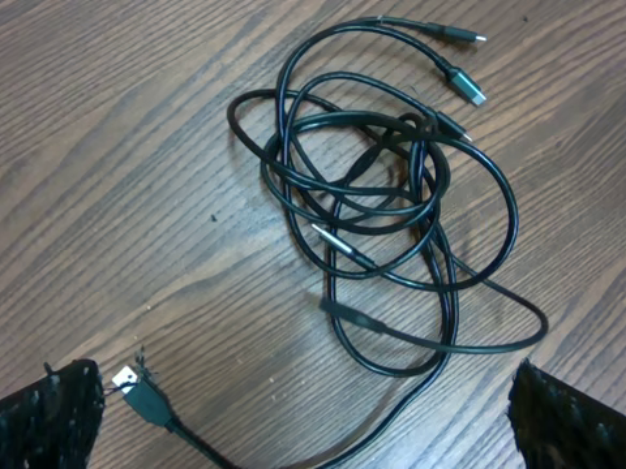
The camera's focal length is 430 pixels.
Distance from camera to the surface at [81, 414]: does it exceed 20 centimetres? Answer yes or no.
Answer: No
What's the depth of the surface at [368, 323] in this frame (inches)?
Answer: 10.6 inches
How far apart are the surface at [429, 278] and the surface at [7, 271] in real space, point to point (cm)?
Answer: 26.4 centimetres
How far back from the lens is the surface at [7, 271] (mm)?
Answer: 256 millimetres
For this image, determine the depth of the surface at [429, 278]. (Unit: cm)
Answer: 27.7 centimetres
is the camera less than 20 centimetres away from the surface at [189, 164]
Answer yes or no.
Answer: No
